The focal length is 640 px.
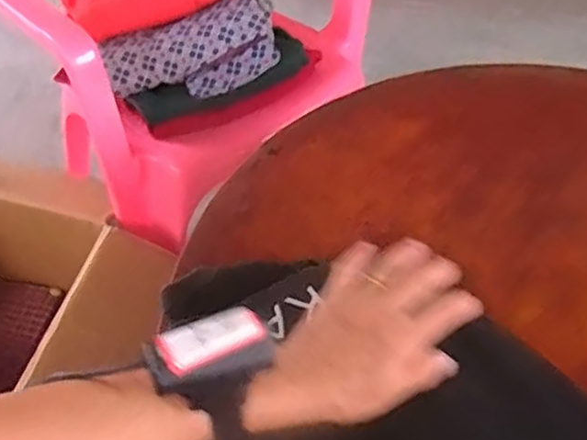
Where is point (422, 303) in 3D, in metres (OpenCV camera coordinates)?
(0.086, 0.057, 0.446)

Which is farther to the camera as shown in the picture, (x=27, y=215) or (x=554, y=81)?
(x=27, y=215)

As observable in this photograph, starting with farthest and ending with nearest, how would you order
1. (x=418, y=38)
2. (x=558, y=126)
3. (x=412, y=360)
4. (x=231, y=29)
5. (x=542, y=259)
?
(x=418, y=38) → (x=231, y=29) → (x=558, y=126) → (x=542, y=259) → (x=412, y=360)

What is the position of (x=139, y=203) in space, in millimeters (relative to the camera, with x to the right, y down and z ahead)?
(-220, -23, 898)

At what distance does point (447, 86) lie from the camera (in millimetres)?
768

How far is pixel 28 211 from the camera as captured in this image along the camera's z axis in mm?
876

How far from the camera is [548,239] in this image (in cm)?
63.3

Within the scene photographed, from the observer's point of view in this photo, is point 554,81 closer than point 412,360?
No

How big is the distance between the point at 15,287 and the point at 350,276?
69.5 cm

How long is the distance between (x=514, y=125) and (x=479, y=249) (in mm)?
188

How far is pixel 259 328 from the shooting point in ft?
1.17

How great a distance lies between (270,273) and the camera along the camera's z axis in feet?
1.78

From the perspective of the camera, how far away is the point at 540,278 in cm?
60.3

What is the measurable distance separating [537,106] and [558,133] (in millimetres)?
46

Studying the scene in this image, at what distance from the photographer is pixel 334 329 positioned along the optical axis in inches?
16.80

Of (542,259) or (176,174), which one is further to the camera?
(176,174)

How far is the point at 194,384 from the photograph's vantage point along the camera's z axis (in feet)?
1.13

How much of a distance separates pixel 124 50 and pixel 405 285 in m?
0.57

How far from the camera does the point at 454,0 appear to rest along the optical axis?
181.0 cm

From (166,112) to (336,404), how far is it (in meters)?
0.58

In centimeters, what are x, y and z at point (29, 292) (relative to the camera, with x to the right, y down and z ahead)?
(-41.3, 11.4, 97.3)

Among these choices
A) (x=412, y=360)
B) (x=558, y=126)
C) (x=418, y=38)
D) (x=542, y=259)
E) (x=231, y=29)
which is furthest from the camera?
(x=418, y=38)

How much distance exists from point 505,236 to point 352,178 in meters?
0.15
